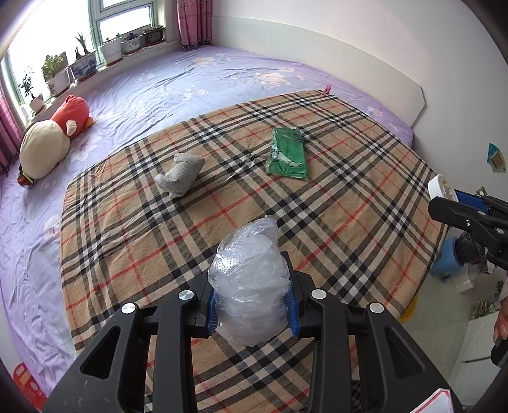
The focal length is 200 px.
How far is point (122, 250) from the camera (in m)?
0.161
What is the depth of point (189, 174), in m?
0.189
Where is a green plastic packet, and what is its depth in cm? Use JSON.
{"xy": [286, 161], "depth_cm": 21.9}
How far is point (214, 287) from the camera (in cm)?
7.9
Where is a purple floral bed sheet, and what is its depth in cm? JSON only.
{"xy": [171, 88], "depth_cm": 86.6}
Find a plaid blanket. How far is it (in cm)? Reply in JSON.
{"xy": [357, 227], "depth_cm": 18.0}
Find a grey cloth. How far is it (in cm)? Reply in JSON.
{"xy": [180, 178], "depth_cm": 18.2}
